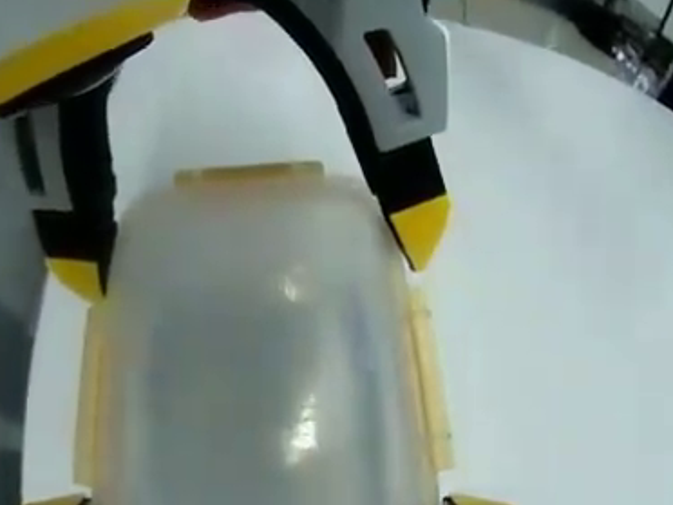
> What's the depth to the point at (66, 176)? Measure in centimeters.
Approximately 8.1 centimeters
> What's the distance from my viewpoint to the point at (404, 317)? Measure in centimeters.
Approximately 13.8 centimeters
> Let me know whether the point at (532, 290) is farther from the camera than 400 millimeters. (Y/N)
N
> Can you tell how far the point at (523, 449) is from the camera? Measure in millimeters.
Approximately 173 millimeters
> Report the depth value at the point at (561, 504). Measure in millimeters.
Approximately 157 millimeters
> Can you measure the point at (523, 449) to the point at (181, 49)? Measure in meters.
Approximately 0.454 meters
